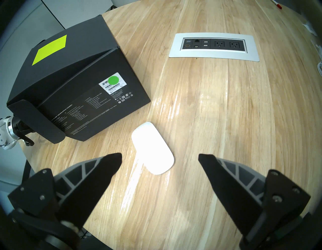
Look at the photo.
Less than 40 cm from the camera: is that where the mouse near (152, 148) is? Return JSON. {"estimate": true}
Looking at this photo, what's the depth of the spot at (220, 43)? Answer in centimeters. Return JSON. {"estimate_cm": 32.0}
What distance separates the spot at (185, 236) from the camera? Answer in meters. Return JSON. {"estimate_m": 0.180}
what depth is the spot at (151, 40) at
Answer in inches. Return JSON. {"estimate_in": 15.9}
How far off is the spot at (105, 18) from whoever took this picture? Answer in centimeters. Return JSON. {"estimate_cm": 64.6}
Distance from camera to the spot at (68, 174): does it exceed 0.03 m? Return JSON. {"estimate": true}
